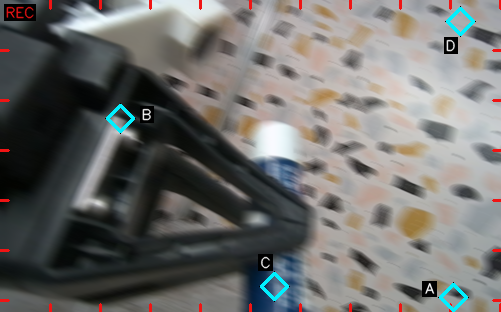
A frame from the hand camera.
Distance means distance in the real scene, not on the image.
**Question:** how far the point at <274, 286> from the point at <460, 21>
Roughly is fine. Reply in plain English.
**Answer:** About 71 cm, straight-line.

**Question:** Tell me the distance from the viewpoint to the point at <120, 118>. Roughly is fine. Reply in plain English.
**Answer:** 9 cm from the camera.

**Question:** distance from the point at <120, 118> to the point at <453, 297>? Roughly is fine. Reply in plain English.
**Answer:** Estimated: 65 cm.

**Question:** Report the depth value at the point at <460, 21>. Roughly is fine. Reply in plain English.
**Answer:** It's 56 cm away.

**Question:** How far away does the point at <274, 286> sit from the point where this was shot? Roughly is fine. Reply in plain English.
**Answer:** I'd estimate 9 cm.

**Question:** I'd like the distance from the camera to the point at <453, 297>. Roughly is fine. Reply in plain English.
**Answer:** The camera is 49 cm from the point at <453, 297>.

